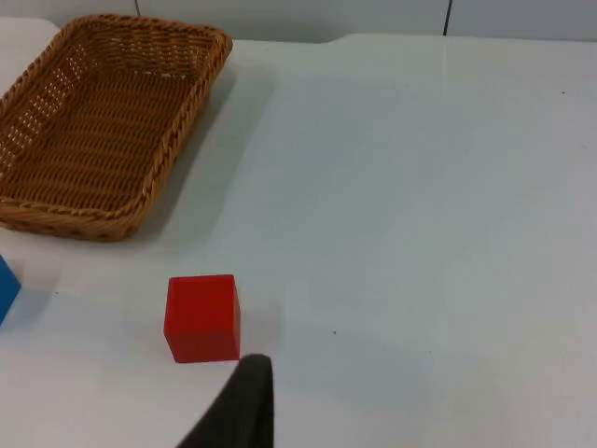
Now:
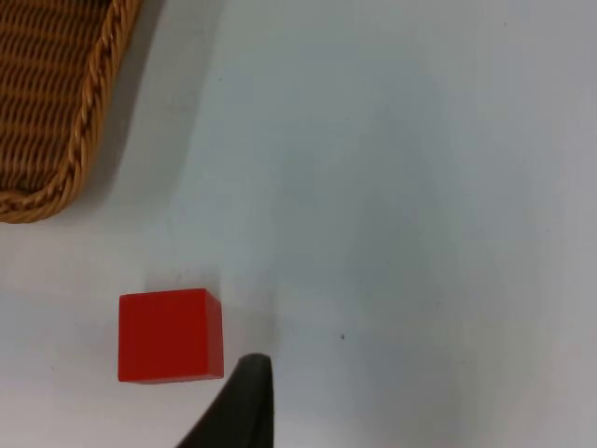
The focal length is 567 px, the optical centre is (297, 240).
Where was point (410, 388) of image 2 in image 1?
[390, 370]
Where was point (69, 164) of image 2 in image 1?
[142, 195]
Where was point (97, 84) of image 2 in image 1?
[166, 152]
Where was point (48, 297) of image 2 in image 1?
[105, 301]
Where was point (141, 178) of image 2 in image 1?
[185, 226]
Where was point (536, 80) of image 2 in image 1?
[475, 175]
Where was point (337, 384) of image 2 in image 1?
[330, 366]
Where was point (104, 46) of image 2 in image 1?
[173, 132]
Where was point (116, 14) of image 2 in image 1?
[182, 116]
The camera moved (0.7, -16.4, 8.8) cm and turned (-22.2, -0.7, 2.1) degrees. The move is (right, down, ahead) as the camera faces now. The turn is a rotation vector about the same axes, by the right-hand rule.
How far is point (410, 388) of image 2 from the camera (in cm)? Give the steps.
Same point in image 1: (390, 370)
Lens distortion: small
Without the rotation = (390, 370) rotated by (22.2, 0.7, -2.1) degrees = (397, 144)
Disparity in y = 144 - 388 = -244 px
Pixels from centre = 144 - 240 = -96 px
Depth = (focal length × move down - pixels from centre × move ahead) / disparity = (567 × (-16.4) - (-96) × 8.8) / (-244) = (-9298.8 - (-844.8)) / (-244) = -8454 / (-244) = 34.6 cm
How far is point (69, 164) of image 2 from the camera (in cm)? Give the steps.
Same point in image 1: (142, 195)
Lens distortion: small
Without the rotation = (142, 195) rotated by (22.2, 0.7, -2.1) degrees = (126, -38)
Disparity in y = -38 - 164 = -202 px
Pixels from centre = -38 - 240 = -278 px
Depth = (focal length × move down - pixels from centre × move ahead) / disparity = (567 × (-16.4) - (-278) × 8.8) / (-202) = (-9298.8 - (-2446.4)) / (-202) = -6852.4 / (-202) = 33.9 cm
